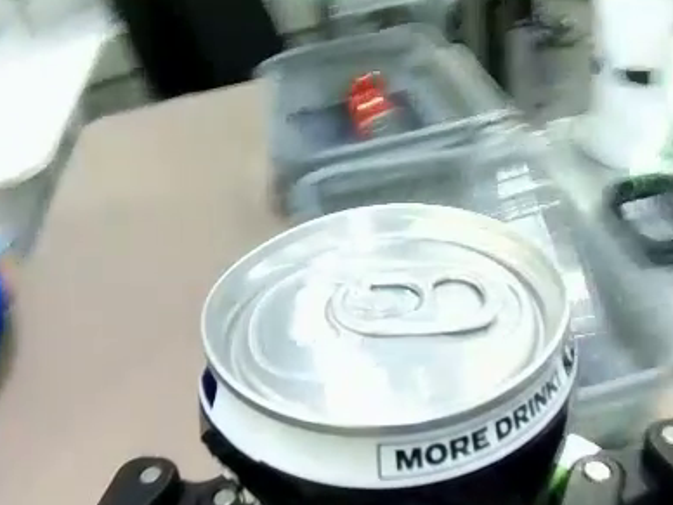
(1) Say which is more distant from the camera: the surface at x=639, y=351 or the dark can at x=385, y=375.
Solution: The surface at x=639, y=351.
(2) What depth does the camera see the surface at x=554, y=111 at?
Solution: Around 2380mm.
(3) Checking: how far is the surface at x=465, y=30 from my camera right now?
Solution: Around 2217mm.
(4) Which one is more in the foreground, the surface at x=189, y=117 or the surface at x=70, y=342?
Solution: The surface at x=70, y=342.
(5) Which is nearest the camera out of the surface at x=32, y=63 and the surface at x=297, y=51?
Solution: The surface at x=297, y=51.
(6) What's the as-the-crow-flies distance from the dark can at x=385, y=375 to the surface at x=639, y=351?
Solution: Around 378mm.
